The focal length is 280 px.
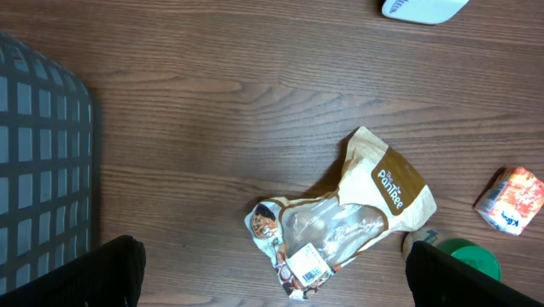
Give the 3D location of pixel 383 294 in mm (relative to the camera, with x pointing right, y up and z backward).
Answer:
(152, -192, -374)

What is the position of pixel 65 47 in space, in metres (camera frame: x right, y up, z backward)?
(-0.264, 0.135, -0.353)

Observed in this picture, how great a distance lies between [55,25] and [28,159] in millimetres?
224

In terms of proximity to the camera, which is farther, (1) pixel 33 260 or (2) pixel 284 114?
(2) pixel 284 114

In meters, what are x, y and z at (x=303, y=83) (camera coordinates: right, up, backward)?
(0.041, 0.092, -0.364)

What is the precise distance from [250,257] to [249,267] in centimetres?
1.3

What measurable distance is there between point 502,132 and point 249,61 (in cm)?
35.7

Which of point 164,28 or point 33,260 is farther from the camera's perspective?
point 164,28

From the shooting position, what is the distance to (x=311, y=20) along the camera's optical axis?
36.3cm

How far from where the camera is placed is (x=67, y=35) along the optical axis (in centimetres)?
35.2

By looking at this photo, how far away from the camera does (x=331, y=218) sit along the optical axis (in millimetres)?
325

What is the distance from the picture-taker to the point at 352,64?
0.365 m

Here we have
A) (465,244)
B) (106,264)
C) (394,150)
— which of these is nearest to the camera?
(106,264)

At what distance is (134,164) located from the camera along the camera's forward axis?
0.359 meters

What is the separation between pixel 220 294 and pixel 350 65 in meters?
0.349

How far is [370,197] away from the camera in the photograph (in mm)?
319

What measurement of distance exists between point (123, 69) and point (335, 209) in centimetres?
31.7

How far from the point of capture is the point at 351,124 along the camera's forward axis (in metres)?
0.366

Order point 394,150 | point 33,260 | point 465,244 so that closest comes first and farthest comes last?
point 33,260 → point 465,244 → point 394,150

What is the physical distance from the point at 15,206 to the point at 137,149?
0.155 metres

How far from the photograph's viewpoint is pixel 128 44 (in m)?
0.355

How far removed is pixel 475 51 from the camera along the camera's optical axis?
1.214 feet

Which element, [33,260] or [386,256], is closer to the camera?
[33,260]
